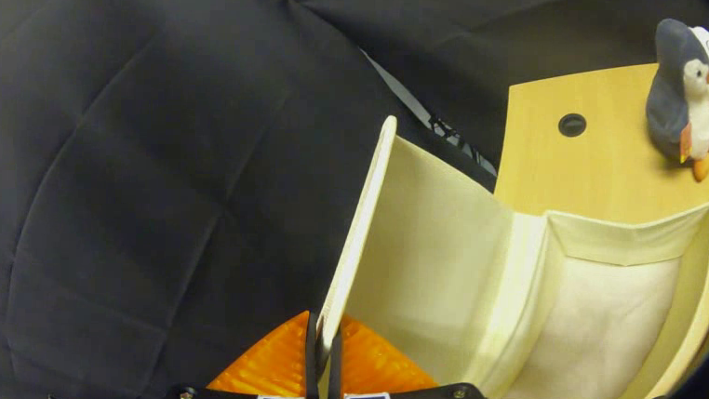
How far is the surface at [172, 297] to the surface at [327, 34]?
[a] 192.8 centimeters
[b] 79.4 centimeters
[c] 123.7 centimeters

[b]

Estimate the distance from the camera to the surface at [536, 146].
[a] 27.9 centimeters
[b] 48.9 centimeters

[b]

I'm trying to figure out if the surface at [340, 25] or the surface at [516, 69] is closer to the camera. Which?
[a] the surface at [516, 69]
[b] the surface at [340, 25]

[a]

